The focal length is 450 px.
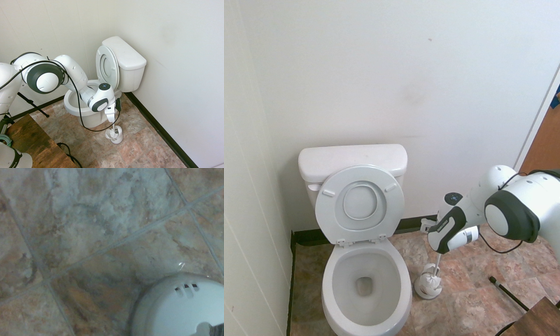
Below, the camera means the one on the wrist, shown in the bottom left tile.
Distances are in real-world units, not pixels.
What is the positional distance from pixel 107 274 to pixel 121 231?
58mm

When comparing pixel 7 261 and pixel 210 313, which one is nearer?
pixel 210 313

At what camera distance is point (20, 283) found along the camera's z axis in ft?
1.907

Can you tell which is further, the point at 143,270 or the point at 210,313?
the point at 143,270

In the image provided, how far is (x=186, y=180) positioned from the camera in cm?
57.9

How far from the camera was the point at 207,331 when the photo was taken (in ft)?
1.218

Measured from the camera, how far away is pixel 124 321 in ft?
1.843

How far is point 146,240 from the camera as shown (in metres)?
0.575

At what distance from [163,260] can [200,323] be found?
20.3 cm

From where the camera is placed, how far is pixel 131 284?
56.8 centimetres

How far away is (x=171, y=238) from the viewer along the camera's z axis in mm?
571

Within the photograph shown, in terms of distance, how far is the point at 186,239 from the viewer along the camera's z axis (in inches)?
22.42

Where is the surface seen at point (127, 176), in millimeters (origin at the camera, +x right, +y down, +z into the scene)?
(20, -99, 588)

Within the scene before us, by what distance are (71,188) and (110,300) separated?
15.2 cm

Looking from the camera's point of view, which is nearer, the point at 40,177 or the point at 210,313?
the point at 210,313

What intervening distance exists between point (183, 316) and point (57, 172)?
29.9cm

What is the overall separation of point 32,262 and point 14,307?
5.9 centimetres

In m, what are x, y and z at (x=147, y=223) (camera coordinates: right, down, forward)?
(0.045, -0.037, 0.577)

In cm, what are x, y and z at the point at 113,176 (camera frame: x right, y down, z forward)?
(0.2, -9.9, 59.0)

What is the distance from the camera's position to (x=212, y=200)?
572 millimetres

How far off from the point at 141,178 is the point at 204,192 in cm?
8.3
